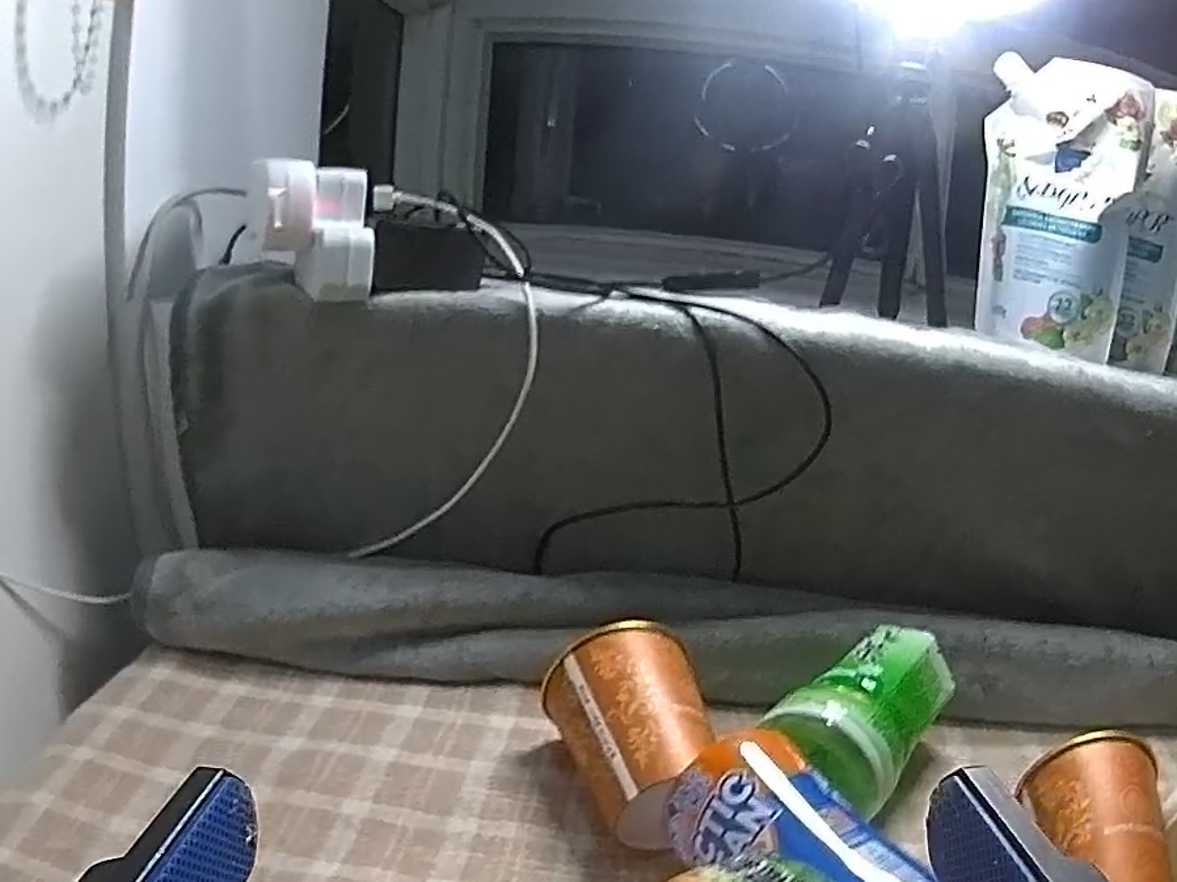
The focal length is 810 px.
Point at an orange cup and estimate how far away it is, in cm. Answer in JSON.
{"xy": [619, 695], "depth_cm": 32.7}
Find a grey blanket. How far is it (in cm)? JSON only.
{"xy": [269, 606], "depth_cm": 40.7}
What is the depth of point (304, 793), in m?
0.328
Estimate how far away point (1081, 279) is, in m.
0.454
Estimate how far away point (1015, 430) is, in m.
0.394
